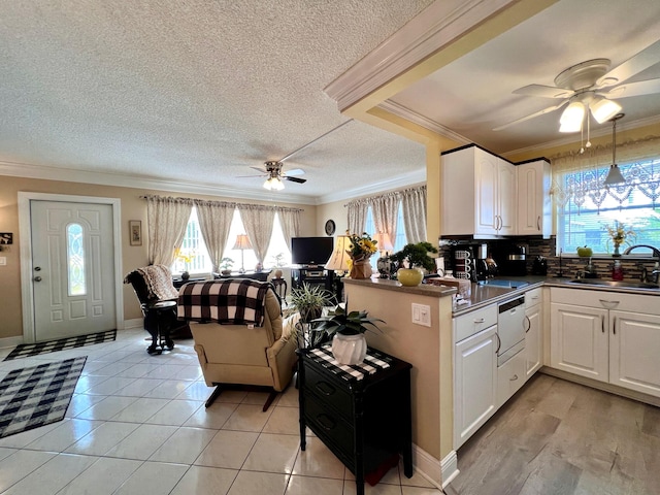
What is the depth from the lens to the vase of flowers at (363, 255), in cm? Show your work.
Edge pixels: (364, 232), (364, 279)
Physical size across the view ≈ 34.7 cm
Apparent size = 279 - 232 = 47 px
Focal length ≈ 270 px
Distance = focal length * physical size / apparent size = 270 * 34.7 / 47 = 199.3 cm
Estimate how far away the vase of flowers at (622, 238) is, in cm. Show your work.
Edge pixels: (617, 220), (617, 257)
Physical size across the view ≈ 35.4 cm
Apparent size = 257 - 220 = 37 px
Distance = focal length * physical size / apparent size = 270 * 35.4 / 37 = 258.3 cm
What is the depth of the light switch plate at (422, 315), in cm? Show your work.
Edge pixels: (421, 304), (421, 325)
Physical size across the view ≈ 12.2 cm
Apparent size = 325 - 304 = 21 px
Distance = focal length * physical size / apparent size = 270 * 12.2 / 21 = 156.9 cm
